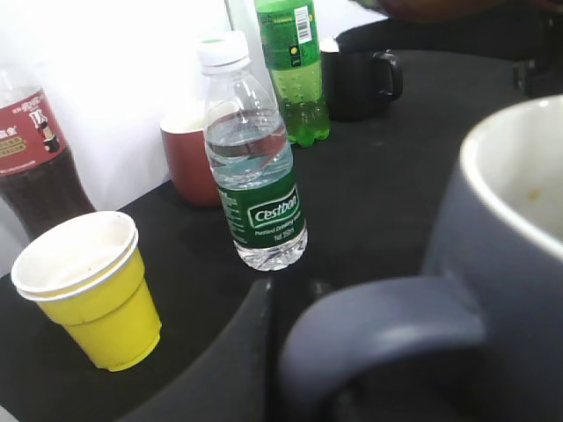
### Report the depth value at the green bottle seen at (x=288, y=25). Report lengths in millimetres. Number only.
410

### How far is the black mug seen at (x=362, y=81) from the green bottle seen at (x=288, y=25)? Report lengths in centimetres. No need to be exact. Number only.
11

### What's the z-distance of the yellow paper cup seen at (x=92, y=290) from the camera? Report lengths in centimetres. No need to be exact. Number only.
23

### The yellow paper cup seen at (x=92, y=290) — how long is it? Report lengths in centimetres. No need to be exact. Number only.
9

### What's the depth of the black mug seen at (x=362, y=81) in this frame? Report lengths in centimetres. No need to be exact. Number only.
47

